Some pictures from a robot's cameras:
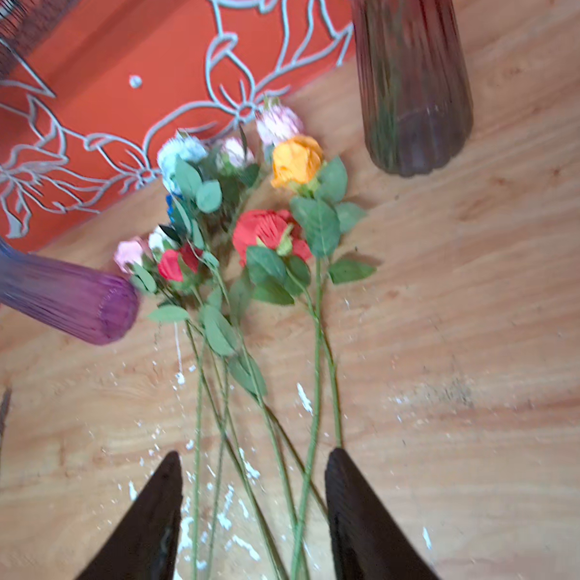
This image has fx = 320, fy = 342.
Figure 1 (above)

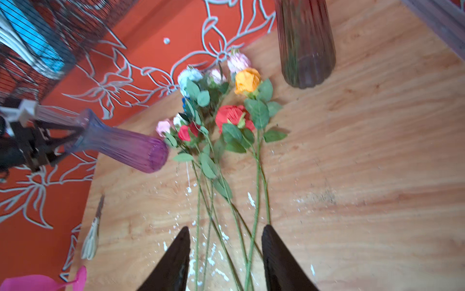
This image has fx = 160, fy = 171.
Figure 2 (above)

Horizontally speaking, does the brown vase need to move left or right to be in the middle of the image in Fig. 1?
Left.

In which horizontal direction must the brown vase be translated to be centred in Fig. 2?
Left.

